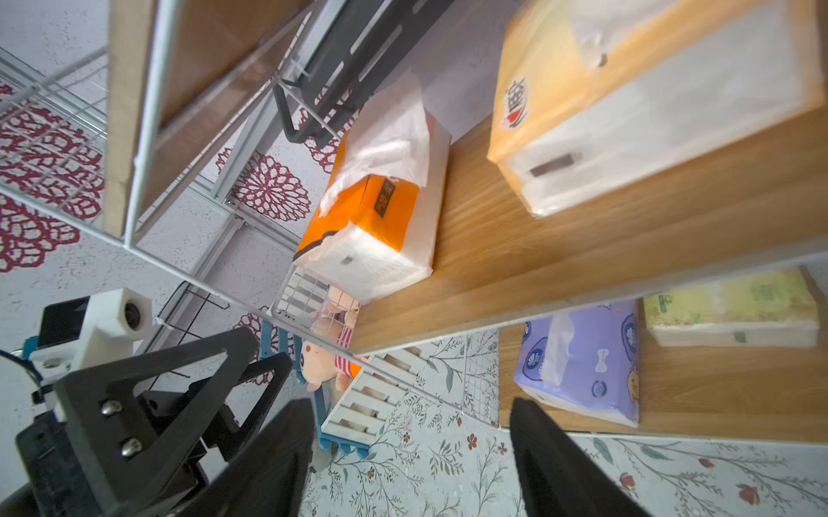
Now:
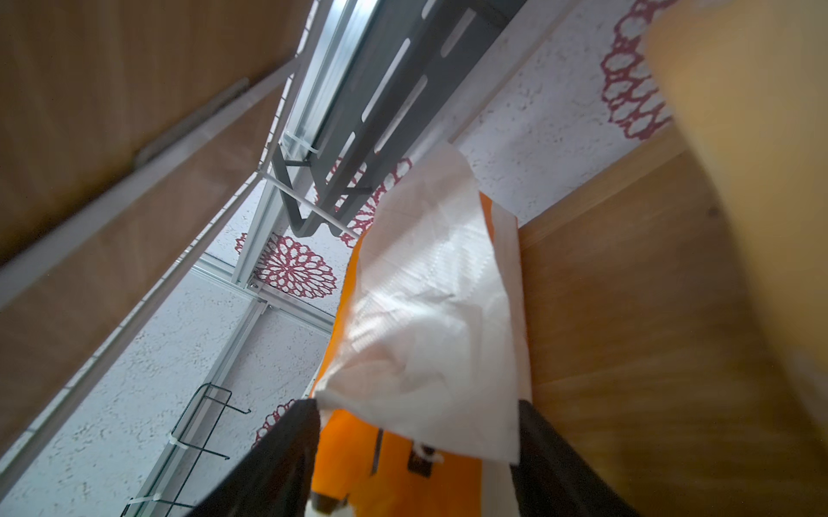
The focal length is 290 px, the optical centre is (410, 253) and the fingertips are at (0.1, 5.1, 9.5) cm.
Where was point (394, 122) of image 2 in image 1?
[375, 58]
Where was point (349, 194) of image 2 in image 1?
[336, 110]
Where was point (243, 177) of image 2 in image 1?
[258, 85]
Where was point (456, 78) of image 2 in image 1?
[420, 31]
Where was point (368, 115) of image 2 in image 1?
[356, 49]
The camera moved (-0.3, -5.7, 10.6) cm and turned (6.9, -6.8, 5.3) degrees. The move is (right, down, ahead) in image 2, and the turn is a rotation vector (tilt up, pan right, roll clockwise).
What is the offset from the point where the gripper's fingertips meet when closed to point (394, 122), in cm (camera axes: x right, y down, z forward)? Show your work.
Same point in image 1: (375, 58)
Lens distortion: small, but non-square pixels can throw off triangulation
Depth ≈ 23.0 cm
Right of the camera ≈ -1.2 cm
Down from the camera ≈ -9.7 cm
Offset = (right, down, depth) − fingertips = (-1.2, -9.7, 23.0) − (0.1, 5.1, 9.5) = (-1.3, -14.8, 13.5) cm
Between the fingers? no
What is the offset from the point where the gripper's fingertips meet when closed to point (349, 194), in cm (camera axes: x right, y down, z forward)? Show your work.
Same point in image 1: (336, 110)
Lens distortion: small, but non-square pixels can throw off triangulation
Depth ≈ 26.7 cm
Right of the camera ≈ -5.7 cm
Down from the camera ≈ -5.1 cm
Offset = (right, down, depth) − fingertips = (-5.7, -5.1, 26.7) − (0.1, 5.1, 9.5) = (-5.8, -10.2, 17.2) cm
Between the fingers? no
